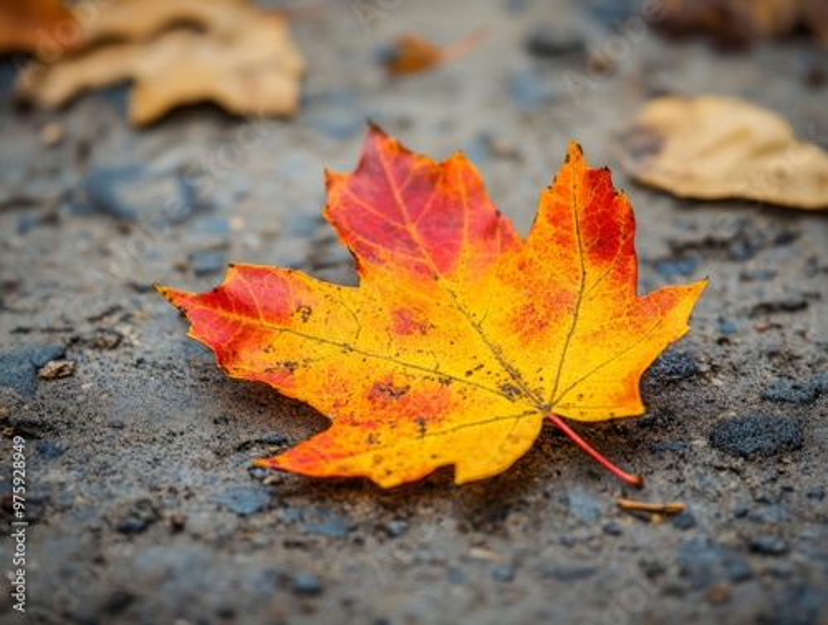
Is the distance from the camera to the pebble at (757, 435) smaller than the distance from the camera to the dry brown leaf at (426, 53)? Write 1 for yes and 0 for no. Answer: 1
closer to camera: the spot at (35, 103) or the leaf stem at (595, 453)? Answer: leaf stem at (595, 453)
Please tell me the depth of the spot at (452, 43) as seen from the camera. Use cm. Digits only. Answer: 36.1
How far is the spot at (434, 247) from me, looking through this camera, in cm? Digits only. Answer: 23.3
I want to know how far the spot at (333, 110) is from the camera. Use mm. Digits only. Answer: 336
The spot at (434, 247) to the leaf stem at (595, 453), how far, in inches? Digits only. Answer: 1.8
